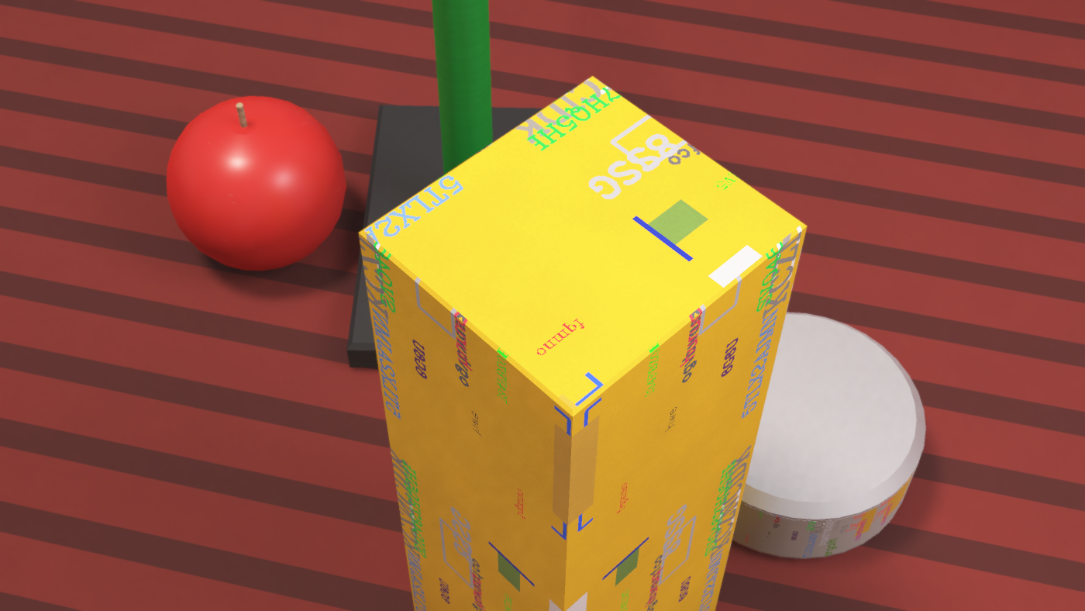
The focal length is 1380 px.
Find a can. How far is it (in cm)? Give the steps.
Position in the image: (829, 443)
Edges: (812, 557), (865, 334)
Apparent size = sqrt((865 - 812)^2 + (557 - 334)^2) = 229 px
Actual size ≈ 8.1 cm
Depth = focal length * actual size / apparent size = 1380 * 8.1 / 229 = 48.8 cm
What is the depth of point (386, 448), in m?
0.498
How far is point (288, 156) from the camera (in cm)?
50.8
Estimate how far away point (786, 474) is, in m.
0.451
